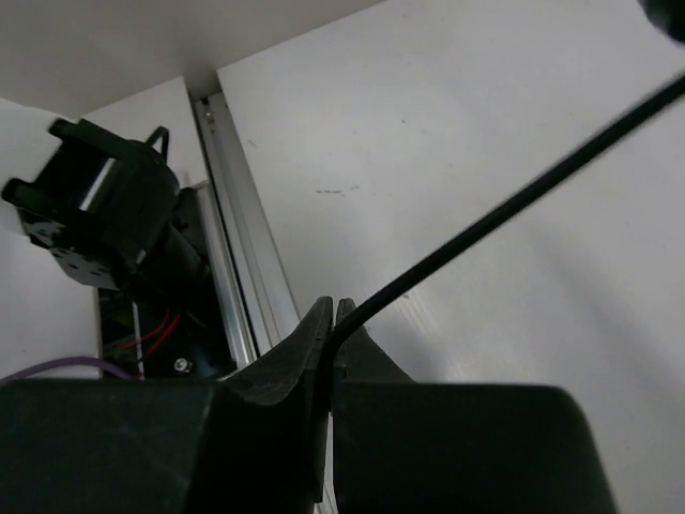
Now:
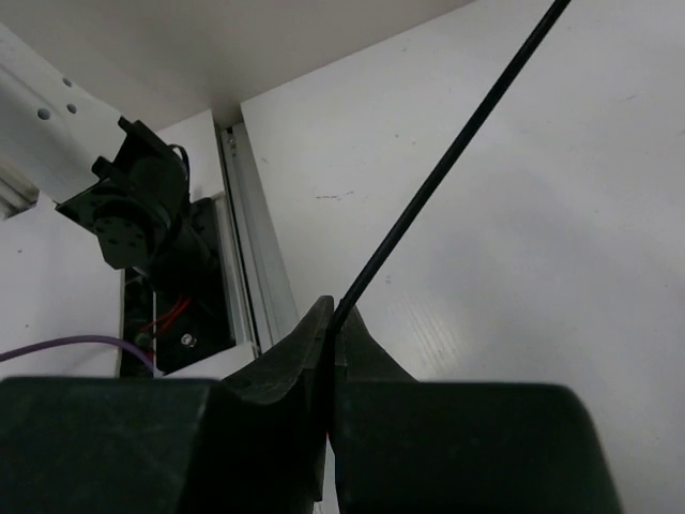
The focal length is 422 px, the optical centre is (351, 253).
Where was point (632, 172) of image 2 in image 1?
[663, 177]
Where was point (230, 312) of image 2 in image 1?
[228, 328]
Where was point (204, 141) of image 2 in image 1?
[179, 117]
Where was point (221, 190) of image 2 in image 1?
[203, 178]
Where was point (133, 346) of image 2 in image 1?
[115, 366]
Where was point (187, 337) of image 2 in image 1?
[182, 362]
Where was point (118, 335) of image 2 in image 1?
[97, 355]
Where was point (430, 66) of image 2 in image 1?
[435, 39]
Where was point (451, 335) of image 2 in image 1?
[480, 360]
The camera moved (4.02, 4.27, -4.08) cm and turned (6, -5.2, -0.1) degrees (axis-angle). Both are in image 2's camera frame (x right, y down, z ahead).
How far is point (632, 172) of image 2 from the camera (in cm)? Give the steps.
Same point in image 1: (663, 177)
Lens distortion: small
With the camera's turn undone = (663, 177) rotated by (-6, 5.2, 0.1) degrees = (722, 219)
Shift in x = 722 − 632 = 90 px
Pixels from centre = 722 − 351 = 371 px
Depth = (focal length × move right − pixels from centre × move ahead) / shift = (422 × 4.02 − 371 × (-4.08)) / 90 = (1696.44 − (-1513.68)) / 90 = 3210.12 / 90 = 35.7 cm
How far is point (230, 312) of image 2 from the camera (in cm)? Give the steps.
Same point in image 1: (228, 328)
Lens distortion: small
With the camera's turn undone = (228, 328) rotated by (-6, 5.2, 0.1) degrees = (266, 372)
Shift in y = 372 − 312 = 60 px
Pixels from centre = 372 − 253 = 119 px
Depth = (focal length × move down − pixels from centre × move ahead) / shift = (422 × 4.27 − 119 × (-4.08)) / 60 = (1801.94 − (-485.52)) / 60 = 2287.46 / 60 = 38.1 cm
